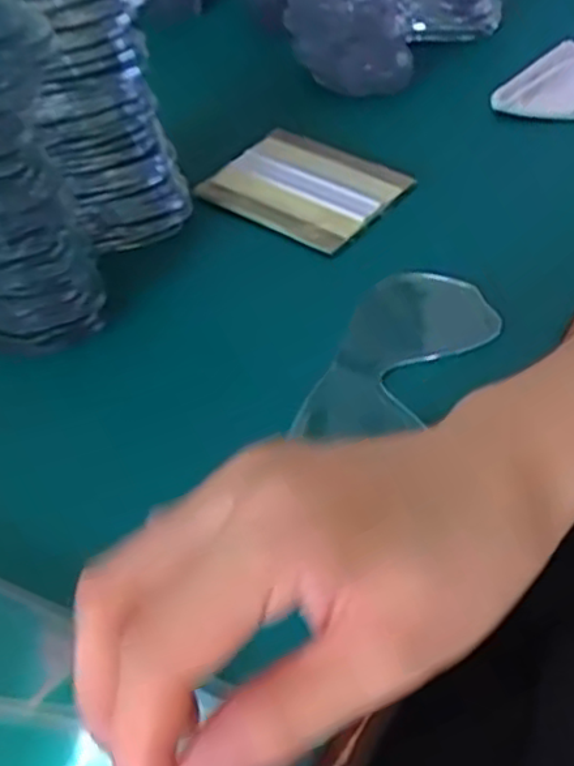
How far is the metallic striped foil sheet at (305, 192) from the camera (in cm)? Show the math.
Edge pixels: (196, 195), (414, 181)
True size ≈ 12.2 cm
Apparent size = √((414 − 196)² + (195 − 181)²) = 218 px
Focal length ≈ 780 px
Distance = focal length × true size / apparent size = 780 × 12.2 / 218 = 43.7 cm
